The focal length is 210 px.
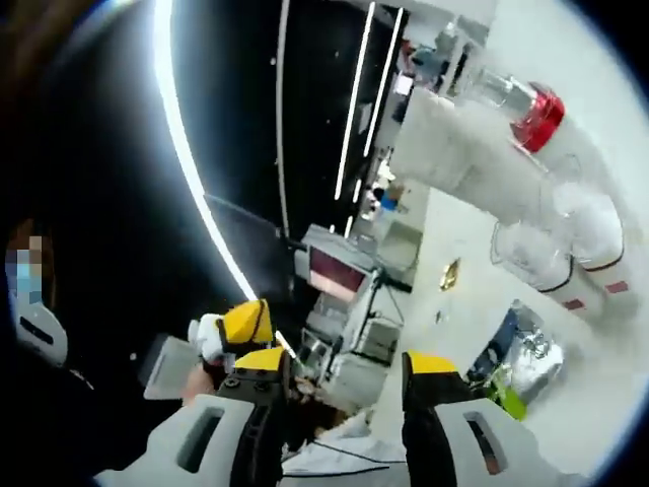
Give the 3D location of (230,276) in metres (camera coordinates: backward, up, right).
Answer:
(-3.078, -0.404, -1.694)

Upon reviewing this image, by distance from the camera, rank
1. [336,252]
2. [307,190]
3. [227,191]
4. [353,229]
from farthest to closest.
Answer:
1. [353,229]
2. [307,190]
3. [227,191]
4. [336,252]

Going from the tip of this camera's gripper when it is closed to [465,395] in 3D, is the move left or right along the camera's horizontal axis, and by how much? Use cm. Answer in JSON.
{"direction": "right", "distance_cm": 3.8}

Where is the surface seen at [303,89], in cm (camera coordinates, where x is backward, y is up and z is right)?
(-270.5, 262.3, -54.4)

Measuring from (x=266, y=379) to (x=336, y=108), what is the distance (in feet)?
16.124

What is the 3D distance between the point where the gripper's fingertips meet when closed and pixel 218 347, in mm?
133

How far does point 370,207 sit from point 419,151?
5388mm

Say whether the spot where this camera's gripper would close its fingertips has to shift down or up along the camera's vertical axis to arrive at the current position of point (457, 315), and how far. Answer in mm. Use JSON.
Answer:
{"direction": "down", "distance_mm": 49}

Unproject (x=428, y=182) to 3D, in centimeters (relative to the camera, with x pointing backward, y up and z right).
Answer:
(-11.5, 4.1, 5.5)

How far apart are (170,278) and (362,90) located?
18.193 ft

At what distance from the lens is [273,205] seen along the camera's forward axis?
144.21 inches

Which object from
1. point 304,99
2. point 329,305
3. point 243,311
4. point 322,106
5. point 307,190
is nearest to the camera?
point 243,311

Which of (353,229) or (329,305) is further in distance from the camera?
(353,229)

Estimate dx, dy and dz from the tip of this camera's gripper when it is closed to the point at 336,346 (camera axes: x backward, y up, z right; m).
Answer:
(-0.730, -0.357, -0.016)

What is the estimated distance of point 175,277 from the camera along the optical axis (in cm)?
201.3

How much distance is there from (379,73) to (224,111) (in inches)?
169.61

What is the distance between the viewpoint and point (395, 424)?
0.949ft

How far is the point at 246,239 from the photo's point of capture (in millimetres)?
727

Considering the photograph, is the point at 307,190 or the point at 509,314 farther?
the point at 307,190

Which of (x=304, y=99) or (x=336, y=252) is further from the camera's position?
(x=304, y=99)

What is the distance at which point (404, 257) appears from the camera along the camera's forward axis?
368.8cm

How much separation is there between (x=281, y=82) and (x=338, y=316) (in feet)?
15.835

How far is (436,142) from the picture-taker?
91 millimetres

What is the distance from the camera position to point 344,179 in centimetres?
545.0

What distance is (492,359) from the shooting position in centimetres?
16.4

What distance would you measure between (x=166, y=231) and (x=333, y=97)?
3882 millimetres

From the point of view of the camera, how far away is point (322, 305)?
506.7cm
